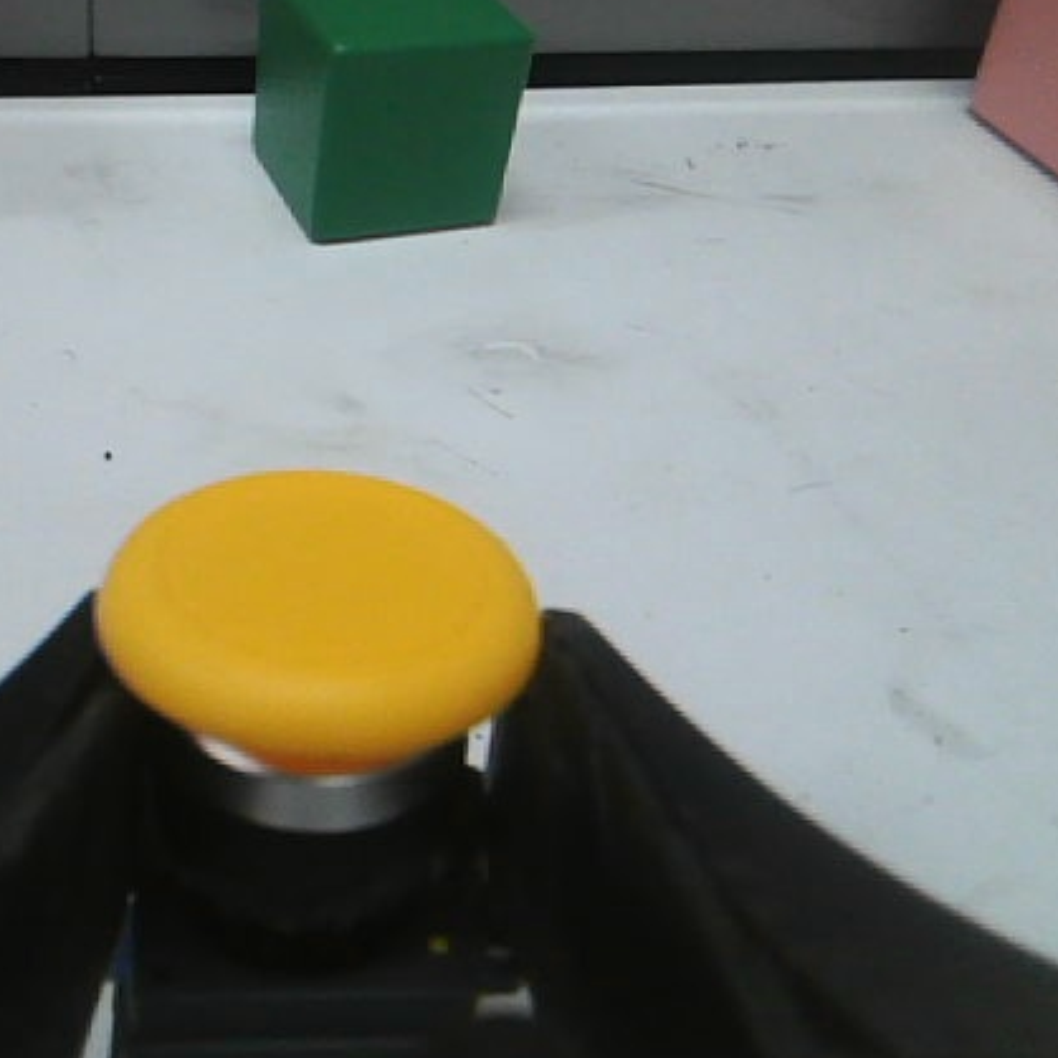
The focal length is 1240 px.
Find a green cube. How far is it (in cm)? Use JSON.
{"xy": [393, 62], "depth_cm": 26.6}
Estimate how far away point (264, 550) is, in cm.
10.9
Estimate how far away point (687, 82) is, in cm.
39.1
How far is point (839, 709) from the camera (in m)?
0.200
